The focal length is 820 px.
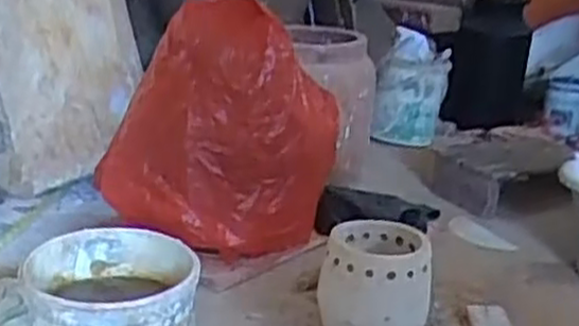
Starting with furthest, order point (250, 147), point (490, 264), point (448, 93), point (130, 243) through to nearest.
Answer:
1. point (448, 93)
2. point (490, 264)
3. point (250, 147)
4. point (130, 243)

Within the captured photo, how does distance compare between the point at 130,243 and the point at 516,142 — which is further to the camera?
the point at 516,142

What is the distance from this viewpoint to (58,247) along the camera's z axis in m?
0.859

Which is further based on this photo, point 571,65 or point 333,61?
point 571,65

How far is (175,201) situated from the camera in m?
1.158

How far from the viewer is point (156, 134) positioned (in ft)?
3.621

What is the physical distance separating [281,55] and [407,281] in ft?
1.265

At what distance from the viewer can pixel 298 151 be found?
1166 mm

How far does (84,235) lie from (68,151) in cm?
59.6

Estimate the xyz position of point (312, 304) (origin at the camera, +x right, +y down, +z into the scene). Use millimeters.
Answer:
(31, 191, 1109)

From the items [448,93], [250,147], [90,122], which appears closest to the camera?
[250,147]

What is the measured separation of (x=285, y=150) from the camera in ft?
3.715

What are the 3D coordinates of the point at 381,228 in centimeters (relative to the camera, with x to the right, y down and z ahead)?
(11.5, 8.3, 104.6)

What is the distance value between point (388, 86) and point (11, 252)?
2.820 ft

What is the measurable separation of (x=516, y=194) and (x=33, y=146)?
2.827ft

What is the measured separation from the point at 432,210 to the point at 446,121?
46.3 cm

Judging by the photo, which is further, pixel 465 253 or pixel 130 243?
pixel 465 253

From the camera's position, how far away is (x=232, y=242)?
3.792 feet

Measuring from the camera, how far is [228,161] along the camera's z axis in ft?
3.702

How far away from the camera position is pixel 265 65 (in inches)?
44.66

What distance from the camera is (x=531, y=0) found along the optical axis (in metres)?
2.108

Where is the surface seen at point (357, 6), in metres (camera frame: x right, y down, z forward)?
(0.165, -0.380, 2.041)

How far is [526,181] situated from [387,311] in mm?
657
